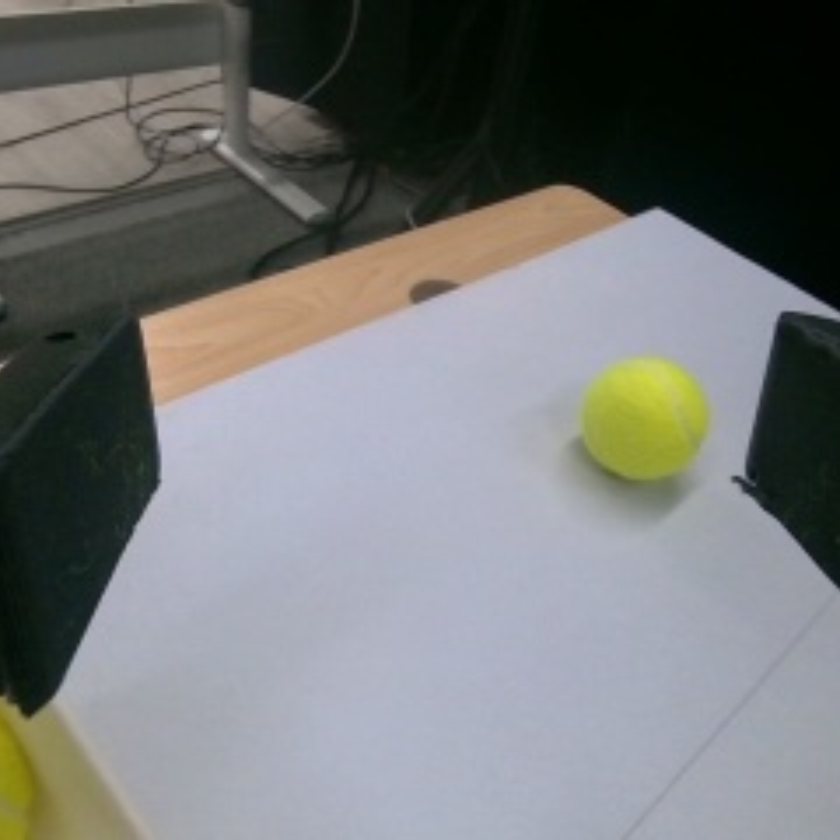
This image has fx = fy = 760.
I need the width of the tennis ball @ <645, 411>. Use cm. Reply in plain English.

Something like 6.4 cm.

